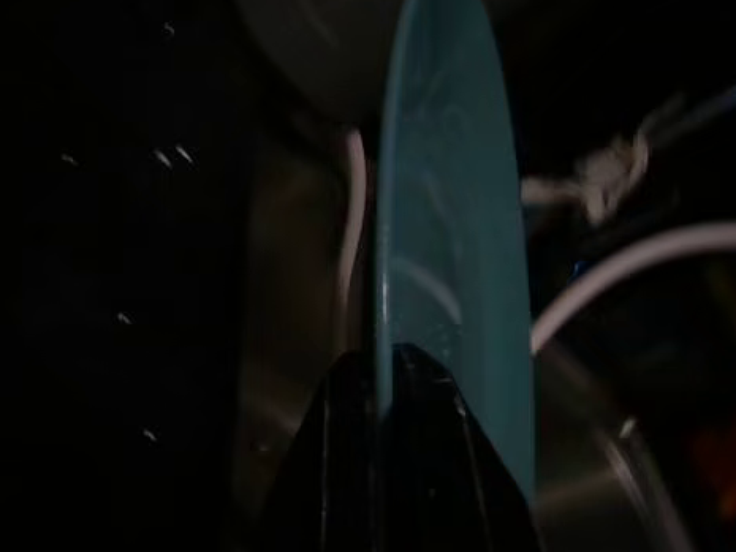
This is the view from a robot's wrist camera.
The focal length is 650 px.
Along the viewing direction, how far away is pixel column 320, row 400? Approximately 8.7 cm.
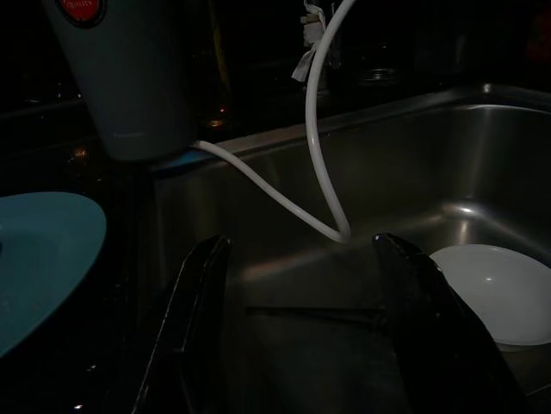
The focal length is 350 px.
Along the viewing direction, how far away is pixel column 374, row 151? Approximately 48.9 cm.
